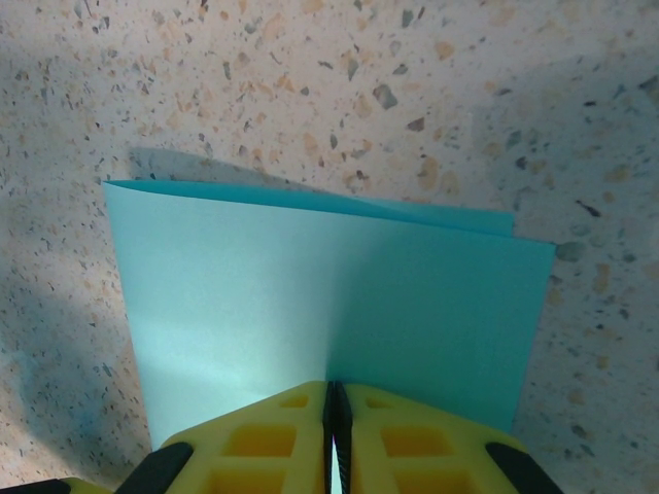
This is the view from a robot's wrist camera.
The range from the camera to the worktop @ (309, 82) is 3.0 in.
The point at (98, 298) has a depth from the camera of 4.9 in.
Measured point to point, the worktop @ (309, 82) and the point at (415, 271) are 1.6 in apart.
Measured in 3D, the distance from the point at (370, 448) to the point at (401, 378) is 0.9 in.
The distance from the camera to the point at (80, 64) is 4.1 in.
